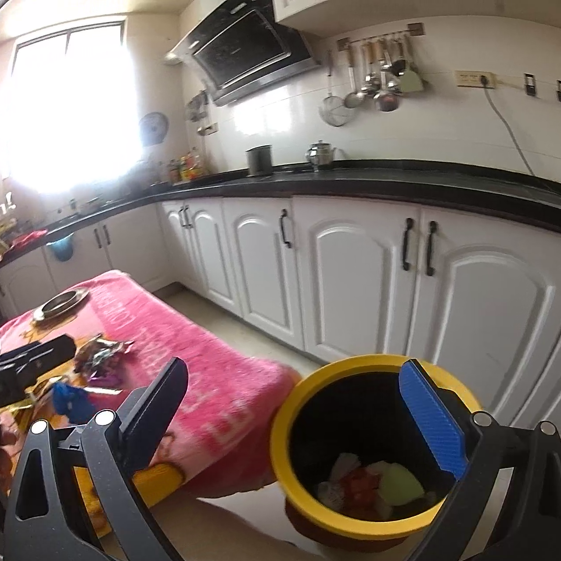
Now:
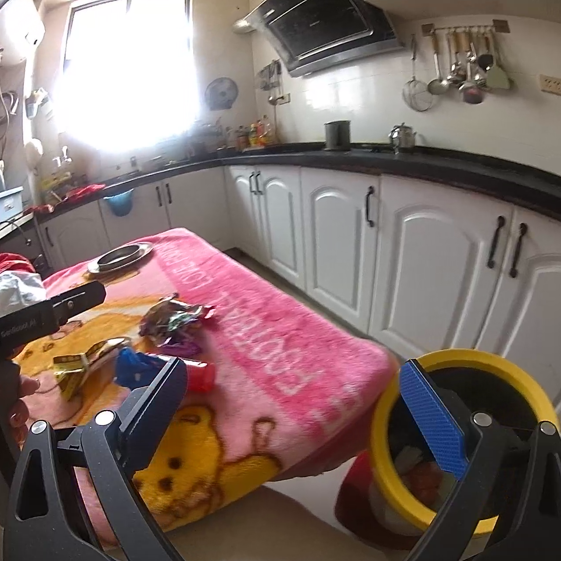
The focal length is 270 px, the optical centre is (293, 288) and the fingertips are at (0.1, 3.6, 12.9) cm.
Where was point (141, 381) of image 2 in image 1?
[73, 408]
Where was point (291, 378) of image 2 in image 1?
[190, 398]
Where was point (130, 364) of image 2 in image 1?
[62, 395]
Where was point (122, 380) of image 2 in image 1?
[59, 410]
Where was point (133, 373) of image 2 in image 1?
[66, 402]
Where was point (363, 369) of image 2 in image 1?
[253, 385]
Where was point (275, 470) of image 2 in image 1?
[179, 477]
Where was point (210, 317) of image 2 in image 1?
[129, 351]
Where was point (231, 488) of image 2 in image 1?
[145, 493]
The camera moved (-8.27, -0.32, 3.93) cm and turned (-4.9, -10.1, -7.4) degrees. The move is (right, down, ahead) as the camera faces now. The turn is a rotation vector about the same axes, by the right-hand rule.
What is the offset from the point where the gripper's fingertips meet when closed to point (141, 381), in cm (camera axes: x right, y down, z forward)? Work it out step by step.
Match in image 1: (73, 408)
Lens distortion: too large to triangulate
Depth ~ 23.6 cm
Right of the camera ~ -15.8 cm
Down from the camera ~ 9.6 cm
Offset = (right, down, depth) - fingertips = (-15.8, 9.6, 23.6) - (0.1, 3.6, 12.9) = (-15.9, 6.0, 10.7) cm
Between the fingers? no
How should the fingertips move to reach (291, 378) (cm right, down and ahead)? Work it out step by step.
Match in image 1: (190, 398)
Lens distortion: too large to triangulate
Depth ~ 27.8 cm
Right of the camera ~ -0.3 cm
Down from the camera ~ 9.7 cm
Offset = (right, down, depth) - fingertips = (-0.3, 9.7, 27.8) - (0.1, 3.6, 12.9) = (-0.4, 6.1, 14.9) cm
Between the fingers? no
